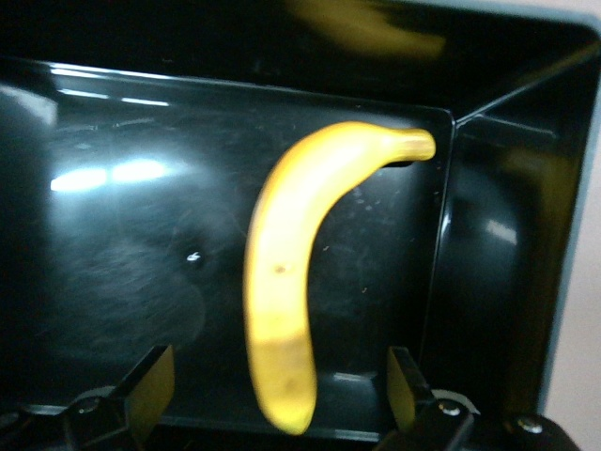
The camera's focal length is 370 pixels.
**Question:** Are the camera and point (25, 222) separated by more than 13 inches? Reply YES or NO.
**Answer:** NO

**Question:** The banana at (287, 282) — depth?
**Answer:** ~7.4 inches

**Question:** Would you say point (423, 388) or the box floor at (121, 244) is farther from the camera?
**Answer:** The box floor at (121, 244)

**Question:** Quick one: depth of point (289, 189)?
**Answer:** ~7.3 inches

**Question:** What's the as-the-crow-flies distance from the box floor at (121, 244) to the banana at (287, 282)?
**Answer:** ~4.3 inches

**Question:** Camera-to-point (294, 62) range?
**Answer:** ~7.0 inches

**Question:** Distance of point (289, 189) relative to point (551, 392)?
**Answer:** ~8.8 inches

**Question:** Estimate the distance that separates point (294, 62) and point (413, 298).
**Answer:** ~6.0 inches

